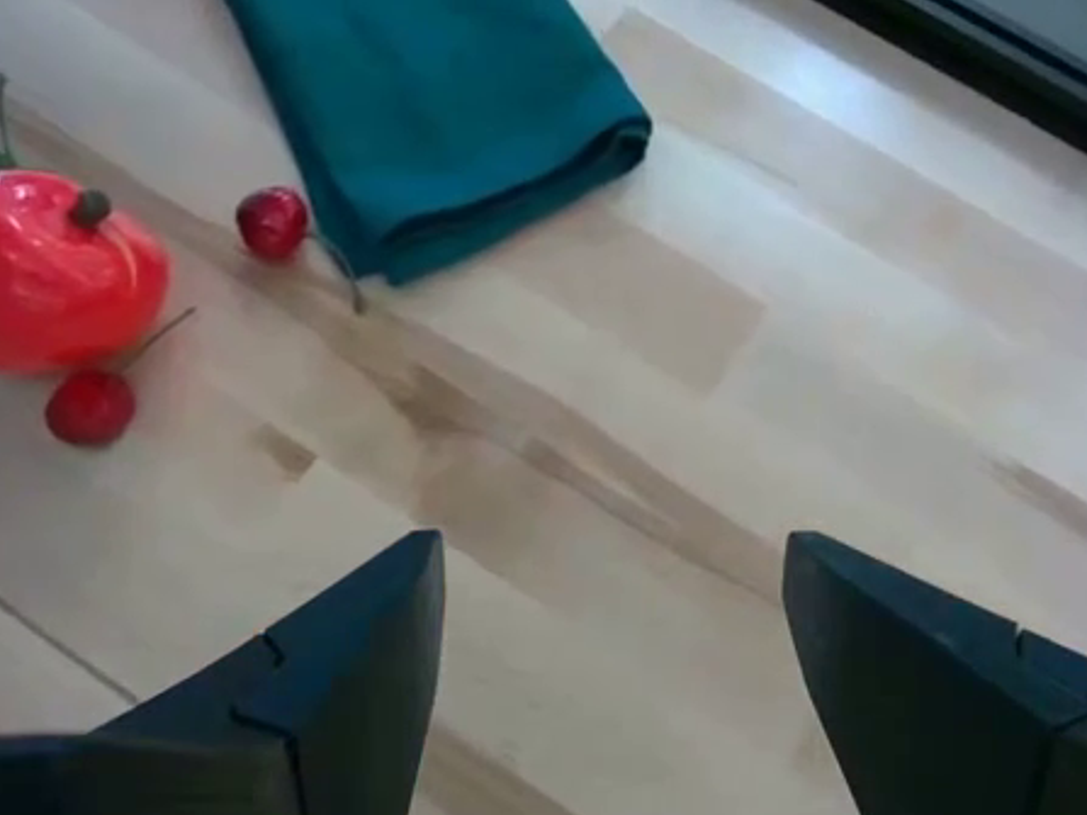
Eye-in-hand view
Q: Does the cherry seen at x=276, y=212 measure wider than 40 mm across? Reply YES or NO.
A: NO
